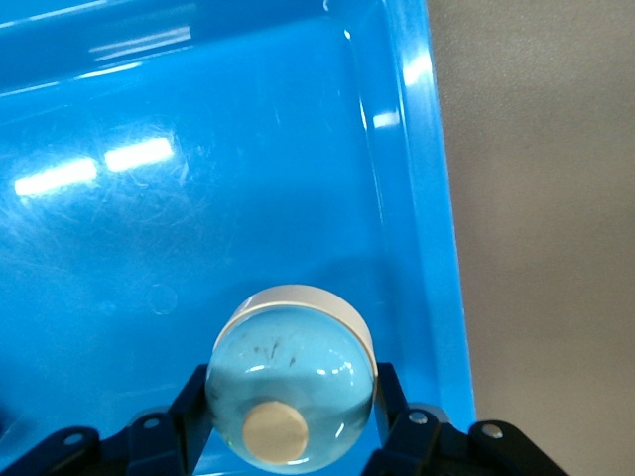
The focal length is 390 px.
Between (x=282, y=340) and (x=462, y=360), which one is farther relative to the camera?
(x=462, y=360)

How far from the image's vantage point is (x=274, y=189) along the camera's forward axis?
175 mm

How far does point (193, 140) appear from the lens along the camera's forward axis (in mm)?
171

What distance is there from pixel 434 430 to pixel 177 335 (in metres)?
0.137

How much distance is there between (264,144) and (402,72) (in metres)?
0.066

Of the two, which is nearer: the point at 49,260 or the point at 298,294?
the point at 298,294

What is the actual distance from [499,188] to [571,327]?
0.081m

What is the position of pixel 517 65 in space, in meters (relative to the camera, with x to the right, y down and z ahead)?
(0.084, -0.074, 0.162)

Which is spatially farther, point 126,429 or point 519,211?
point 519,211

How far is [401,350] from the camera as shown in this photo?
0.189 meters

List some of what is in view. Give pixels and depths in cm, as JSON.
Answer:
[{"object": "tray", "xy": [427, 198], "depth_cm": 14.5}, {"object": "bell", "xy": [292, 384], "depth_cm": 11.6}]

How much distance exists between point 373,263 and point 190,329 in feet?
0.320

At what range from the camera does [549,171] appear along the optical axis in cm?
17.2

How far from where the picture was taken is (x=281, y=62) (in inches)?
6.36

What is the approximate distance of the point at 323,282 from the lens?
0.602 ft

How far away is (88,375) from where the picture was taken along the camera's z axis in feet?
0.665

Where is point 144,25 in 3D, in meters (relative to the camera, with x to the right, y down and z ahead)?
(-0.067, -0.082, 0.145)

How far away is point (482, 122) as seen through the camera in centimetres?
16.8
